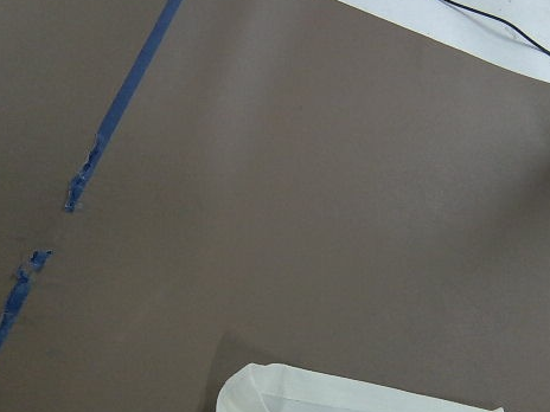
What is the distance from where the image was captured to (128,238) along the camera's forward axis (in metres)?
0.350

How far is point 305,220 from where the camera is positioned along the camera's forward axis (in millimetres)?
381

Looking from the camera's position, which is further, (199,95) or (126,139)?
(199,95)

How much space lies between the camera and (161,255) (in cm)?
35.0

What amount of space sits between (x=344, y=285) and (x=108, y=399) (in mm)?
163

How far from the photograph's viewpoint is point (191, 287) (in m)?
0.345

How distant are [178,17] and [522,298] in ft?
1.080

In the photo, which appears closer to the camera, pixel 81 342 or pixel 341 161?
pixel 81 342

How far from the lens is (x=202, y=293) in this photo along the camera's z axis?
0.345 meters

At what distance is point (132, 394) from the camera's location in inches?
12.28

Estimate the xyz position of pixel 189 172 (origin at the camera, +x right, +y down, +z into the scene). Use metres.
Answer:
(-0.059, -0.023, 0.377)

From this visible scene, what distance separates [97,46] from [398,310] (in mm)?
283

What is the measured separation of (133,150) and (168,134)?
2.8 centimetres

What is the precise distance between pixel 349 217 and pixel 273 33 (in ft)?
0.533

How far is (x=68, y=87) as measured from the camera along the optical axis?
0.385 metres

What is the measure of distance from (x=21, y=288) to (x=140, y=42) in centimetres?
19.8

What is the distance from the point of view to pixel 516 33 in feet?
2.109

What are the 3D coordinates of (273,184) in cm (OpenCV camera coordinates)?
(-0.1, -1.5, 38.7)

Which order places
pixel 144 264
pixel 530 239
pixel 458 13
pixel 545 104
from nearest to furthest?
pixel 144 264 → pixel 530 239 → pixel 545 104 → pixel 458 13

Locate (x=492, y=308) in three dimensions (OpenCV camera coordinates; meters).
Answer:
(0.152, 0.072, 0.383)

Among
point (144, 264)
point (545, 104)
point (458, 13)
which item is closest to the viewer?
point (144, 264)

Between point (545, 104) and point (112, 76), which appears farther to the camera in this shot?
point (545, 104)

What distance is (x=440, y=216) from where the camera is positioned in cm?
40.5
